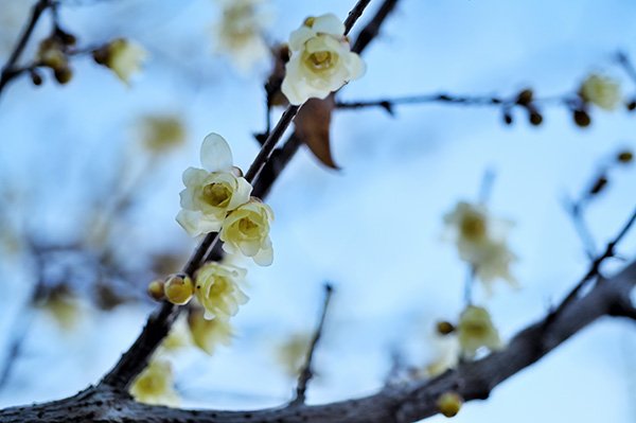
To pick up the open blossom facing camera @ (211, 189), how wide is it across? Answer: 0.7 inches
Before I go further, how long is the thin twig @ (311, 351)? Answer: 1.5 inches
How much length does the open blossom facing camera @ (211, 189) have? Answer: 1.0 inches
Need depth of the thin twig @ (311, 351) from the camera. Answer: 13.8 inches
